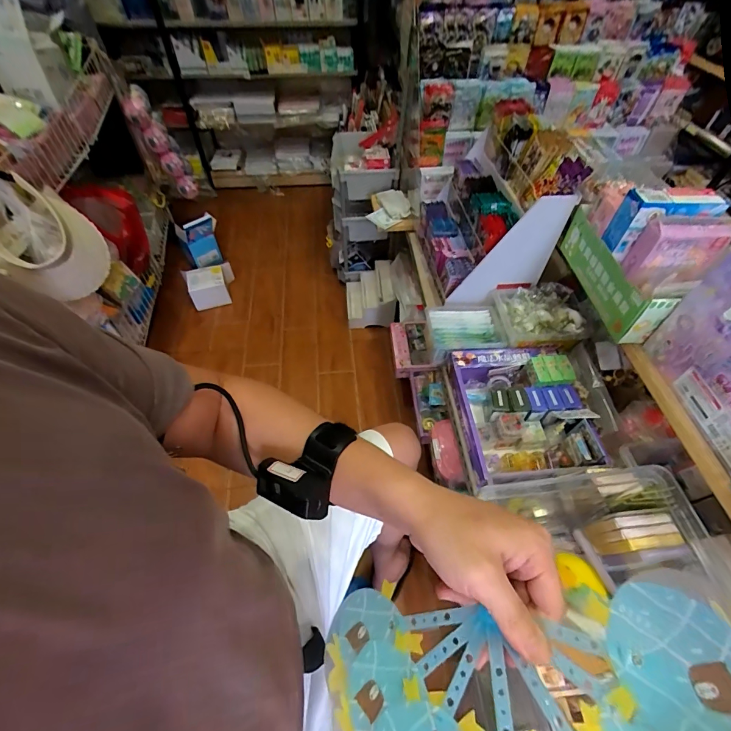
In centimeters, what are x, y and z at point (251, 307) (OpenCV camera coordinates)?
(-51.9, -26.3, 171.6)

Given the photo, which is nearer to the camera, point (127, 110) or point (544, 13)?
point (544, 13)

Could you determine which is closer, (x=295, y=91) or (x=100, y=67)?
(x=100, y=67)

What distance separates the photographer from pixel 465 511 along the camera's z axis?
0.279 meters

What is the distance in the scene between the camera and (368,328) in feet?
5.319

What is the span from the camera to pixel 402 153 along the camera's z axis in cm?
133.4

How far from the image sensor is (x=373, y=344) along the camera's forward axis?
62.15 inches

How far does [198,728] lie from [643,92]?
157.6 cm

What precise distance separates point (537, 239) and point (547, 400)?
0.356 meters

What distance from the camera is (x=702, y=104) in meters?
1.982

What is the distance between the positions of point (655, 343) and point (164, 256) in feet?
5.622

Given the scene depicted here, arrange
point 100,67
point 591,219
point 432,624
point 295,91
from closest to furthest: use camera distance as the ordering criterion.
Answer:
1. point 432,624
2. point 591,219
3. point 100,67
4. point 295,91

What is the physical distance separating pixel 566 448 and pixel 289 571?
1.839 feet

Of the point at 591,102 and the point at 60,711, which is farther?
the point at 591,102

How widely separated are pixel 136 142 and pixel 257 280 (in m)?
0.650

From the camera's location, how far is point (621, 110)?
110.0 centimetres

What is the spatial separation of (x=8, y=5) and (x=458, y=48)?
3.504ft

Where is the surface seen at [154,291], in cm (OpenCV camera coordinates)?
(-79.9, -28.0, 142.3)

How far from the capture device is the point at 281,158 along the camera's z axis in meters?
2.019

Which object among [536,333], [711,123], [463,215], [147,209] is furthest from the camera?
[711,123]

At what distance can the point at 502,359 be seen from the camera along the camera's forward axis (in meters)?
0.859

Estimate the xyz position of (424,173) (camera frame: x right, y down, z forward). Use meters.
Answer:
(0.178, -0.581, 1.140)

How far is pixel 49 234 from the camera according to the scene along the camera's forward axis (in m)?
0.837
